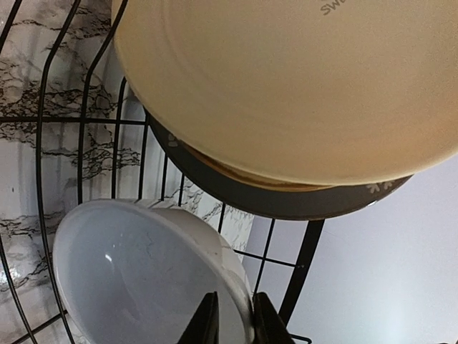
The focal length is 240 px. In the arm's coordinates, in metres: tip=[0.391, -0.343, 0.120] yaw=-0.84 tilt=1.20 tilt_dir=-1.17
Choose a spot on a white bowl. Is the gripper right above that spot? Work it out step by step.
White bowl: pixel (136, 268)
Spot straight below the gripper: (93, 235)
Offset right in the picture ≈ 0.003 m
Offset up in the picture ≈ -0.028 m
Picture right, in the arm's axes = (cos(yaw), sin(yaw)) = (cos(-0.84), sin(-0.84)) = (0.667, -0.745)
Picture up, in the arm's axes = (-sin(yaw), cos(yaw)) = (0.745, 0.667)
Move = offset right × picture right + offset up × picture up = 0.003 × (0.667, -0.745) + (-0.028) × (0.745, 0.667) = (-0.019, -0.021) m
Goal = tip + move = (0.391, -0.343) + (-0.019, -0.021) = (0.372, -0.364) m
Distance to move = √((-0.019)² + (-0.021)²) = 0.028 m
Lined up (within 0.02 m)? 0.028 ≥ 0.02, so no
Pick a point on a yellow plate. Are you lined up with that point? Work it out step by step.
Yellow plate: pixel (331, 92)
Spot straight below the gripper: (93, 235)
Offset right in the picture ≈ 0.055 m
Offset up in the picture ≈ 0.070 m
Picture right, in the arm's axes = (cos(yaw), sin(yaw)) = (cos(-0.84), sin(-0.84)) = (0.667, -0.745)
Picture up, in the arm's axes = (-sin(yaw), cos(yaw)) = (0.745, 0.667)
Move = offset right × picture right + offset up × picture up = 0.055 × (0.667, -0.745) + 0.070 × (0.745, 0.667) = (0.089, 0.006) m
Goal = tip + move = (0.391, -0.343) + (0.089, 0.006) = (0.480, -0.337) m
Distance to move = √(0.089² + 0.006²) = 0.089 m
Lined up (within 0.02 m)? 0.089 ≥ 0.02, so no
